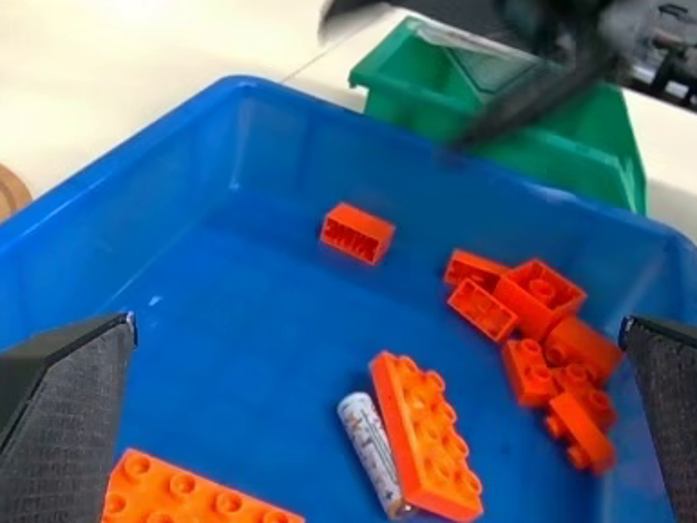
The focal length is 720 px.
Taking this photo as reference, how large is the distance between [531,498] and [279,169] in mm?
199

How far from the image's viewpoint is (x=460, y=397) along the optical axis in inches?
11.28

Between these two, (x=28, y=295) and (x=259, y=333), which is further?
(x=259, y=333)

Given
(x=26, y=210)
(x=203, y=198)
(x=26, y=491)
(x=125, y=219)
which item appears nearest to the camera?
(x=26, y=491)

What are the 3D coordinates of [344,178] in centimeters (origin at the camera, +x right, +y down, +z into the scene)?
(-0.2, -4.1, 35.5)

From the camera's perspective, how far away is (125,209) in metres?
0.272

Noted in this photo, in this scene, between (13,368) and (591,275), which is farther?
(591,275)

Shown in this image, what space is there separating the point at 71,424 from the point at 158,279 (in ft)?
0.752

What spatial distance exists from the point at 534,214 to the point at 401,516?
166mm

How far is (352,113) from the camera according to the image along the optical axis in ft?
1.137

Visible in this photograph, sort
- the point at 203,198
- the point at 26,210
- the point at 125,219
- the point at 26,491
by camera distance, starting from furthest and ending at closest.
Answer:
the point at 203,198
the point at 125,219
the point at 26,210
the point at 26,491

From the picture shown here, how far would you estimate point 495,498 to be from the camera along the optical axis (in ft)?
0.812

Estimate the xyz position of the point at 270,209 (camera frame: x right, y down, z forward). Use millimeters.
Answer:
(-40, -27, 362)

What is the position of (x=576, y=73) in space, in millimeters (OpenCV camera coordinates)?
(82, -68, 259)

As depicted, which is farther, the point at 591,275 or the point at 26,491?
the point at 591,275

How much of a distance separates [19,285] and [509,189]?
0.218 metres

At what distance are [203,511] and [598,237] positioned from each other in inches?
8.66

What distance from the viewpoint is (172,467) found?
0.215 meters

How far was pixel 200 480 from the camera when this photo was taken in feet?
0.699

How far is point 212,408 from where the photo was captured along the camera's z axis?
252 millimetres

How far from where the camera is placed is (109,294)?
0.916ft

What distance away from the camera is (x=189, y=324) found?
283 millimetres
